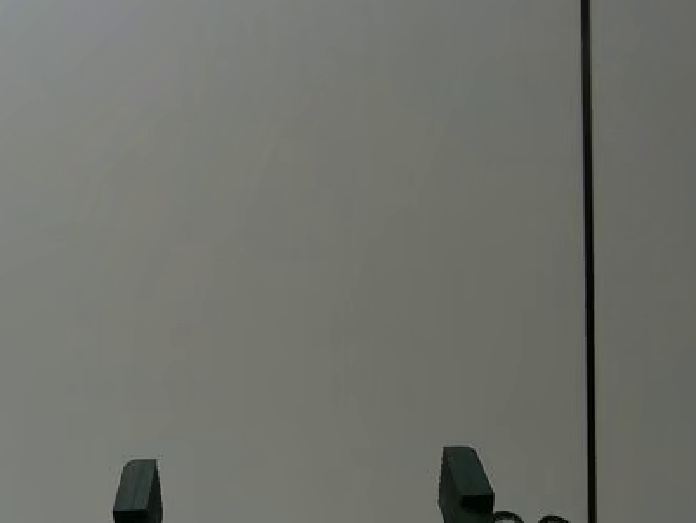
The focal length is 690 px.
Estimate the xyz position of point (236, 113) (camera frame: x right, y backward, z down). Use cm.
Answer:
(-5.9, -35.7, -7.8)

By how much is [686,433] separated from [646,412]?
0.02 m

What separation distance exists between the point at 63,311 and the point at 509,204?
0.819ft

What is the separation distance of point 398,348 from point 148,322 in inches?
5.42

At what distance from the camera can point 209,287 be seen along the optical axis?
0.36 meters

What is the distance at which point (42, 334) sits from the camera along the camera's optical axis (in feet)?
1.25

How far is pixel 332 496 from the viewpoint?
36.3cm

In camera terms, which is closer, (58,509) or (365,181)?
(365,181)

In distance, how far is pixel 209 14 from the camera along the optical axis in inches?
13.99

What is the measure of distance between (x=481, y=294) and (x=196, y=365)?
0.16 meters

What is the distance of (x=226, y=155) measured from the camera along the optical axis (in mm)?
359

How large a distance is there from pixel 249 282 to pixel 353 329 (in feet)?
0.20

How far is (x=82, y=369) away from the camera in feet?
1.24

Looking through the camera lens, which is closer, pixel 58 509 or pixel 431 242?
pixel 431 242

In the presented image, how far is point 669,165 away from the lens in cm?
33.0

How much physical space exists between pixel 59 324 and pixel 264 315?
12.2cm

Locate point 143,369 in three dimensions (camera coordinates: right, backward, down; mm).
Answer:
(-115, -373, 60)

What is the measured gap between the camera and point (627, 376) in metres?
0.34

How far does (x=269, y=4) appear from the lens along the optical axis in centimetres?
35.1

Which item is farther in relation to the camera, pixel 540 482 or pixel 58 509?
pixel 58 509

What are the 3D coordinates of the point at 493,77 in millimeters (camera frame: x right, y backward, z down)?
(70, -339, -89)
